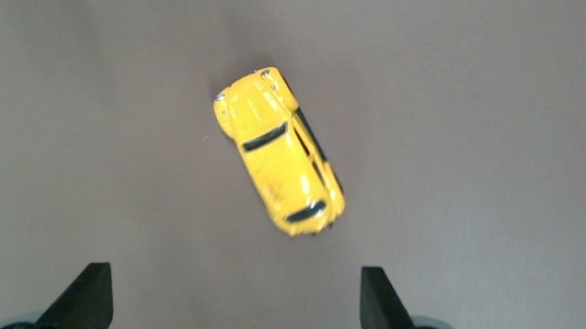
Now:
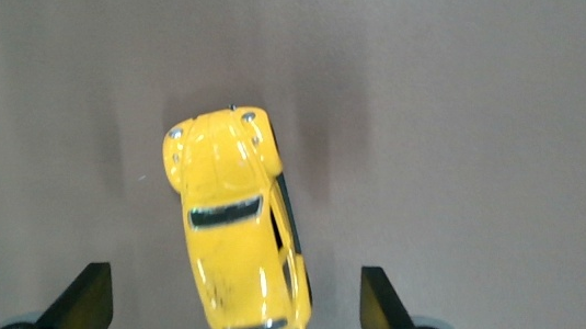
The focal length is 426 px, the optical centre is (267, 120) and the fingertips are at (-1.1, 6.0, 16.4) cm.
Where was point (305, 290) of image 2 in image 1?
[335, 184]
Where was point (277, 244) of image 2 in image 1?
[305, 151]
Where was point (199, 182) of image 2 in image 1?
[244, 124]
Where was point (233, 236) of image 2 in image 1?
[273, 150]
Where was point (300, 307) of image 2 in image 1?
[334, 194]
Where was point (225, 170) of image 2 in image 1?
[258, 111]
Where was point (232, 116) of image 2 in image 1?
[254, 76]
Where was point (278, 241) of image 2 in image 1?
[305, 149]
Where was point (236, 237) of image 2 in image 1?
[275, 150]
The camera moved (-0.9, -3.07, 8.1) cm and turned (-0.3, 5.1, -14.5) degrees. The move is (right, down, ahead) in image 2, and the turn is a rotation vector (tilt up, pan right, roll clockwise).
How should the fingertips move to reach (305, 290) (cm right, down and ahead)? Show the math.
Match in image 1: (335, 184)
Lens distortion: small
Without the rotation = (335, 184) rotated by (0.3, -5.1, 14.5) degrees = (279, 191)
Parallax in y = 191 - 290 = -99 px
Pixels from centre = 191 - 120 = 71 px
Depth = (focal length * move down - pixels from centre * move ahead) / parallax = (426 * (-3.07) - 71 * 8.1) / (-99) = (-1307.82 - 575.1) / (-99) = -1882.92 / (-99) = 19.0 cm
Right of the camera = (x - centre x) * depth / focal length = (305 - 267) * 19.0 / 426 = 1.7 cm
Down from the camera = (y - centre y) * depth / focal length = (290 - 120) * 19.0 / 426 = 7.6 cm
Offset = (right, down, depth) - fingertips = (1.7, 7.6, 19.0) - (-1.1, 6.0, 16.4) = (2.8, 1.6, 2.6) cm
Between the fingers? no
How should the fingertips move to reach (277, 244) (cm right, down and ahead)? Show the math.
Match in image 1: (305, 151)
Lens distortion: small
Without the rotation = (305, 151) rotated by (0.3, -5.1, 14.5) degrees = (259, 152)
Parallax in y = 152 - 244 = -92 px
Pixels from centre = 152 - 120 = 32 px
Depth = (focal length * move down - pixels from centre * move ahead) / parallax = (426 * (-3.07) - 32 * 8.1) / (-92) = (-1307.82 - 259.2) / (-92) = -1567.02 / (-92) = 17.0 cm
Right of the camera = (x - centre x) * depth / focal length = (277 - 267) * 17.0 / 426 = 0.4 cm
Down from the camera = (y - centre y) * depth / focal length = (244 - 120) * 17.0 / 426 = 4.9 cm
Offset = (right, down, depth) - fingertips = (0.4, 4.9, 17.0) - (-1.1, 6.0, 16.4) = (1.5, -1.1, 0.6) cm
Between the fingers? maybe
